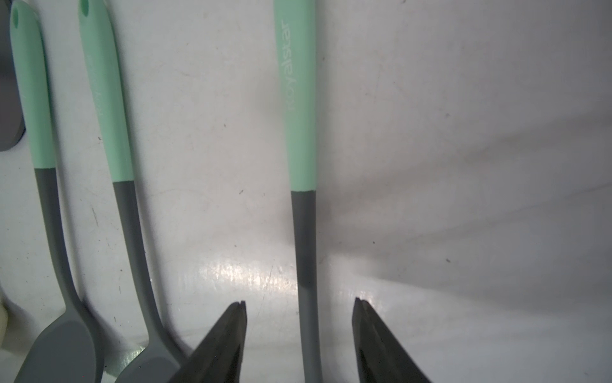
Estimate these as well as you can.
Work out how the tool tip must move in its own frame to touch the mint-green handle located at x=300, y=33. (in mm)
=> right by 0 / up by 103 / forward by 47
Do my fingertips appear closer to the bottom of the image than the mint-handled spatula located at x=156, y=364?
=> no
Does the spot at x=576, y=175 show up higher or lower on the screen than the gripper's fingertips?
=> higher
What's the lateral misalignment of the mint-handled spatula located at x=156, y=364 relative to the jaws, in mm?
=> left by 109
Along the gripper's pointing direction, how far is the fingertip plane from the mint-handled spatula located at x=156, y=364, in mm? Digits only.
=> 28
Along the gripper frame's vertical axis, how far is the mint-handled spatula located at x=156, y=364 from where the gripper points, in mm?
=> down by 96
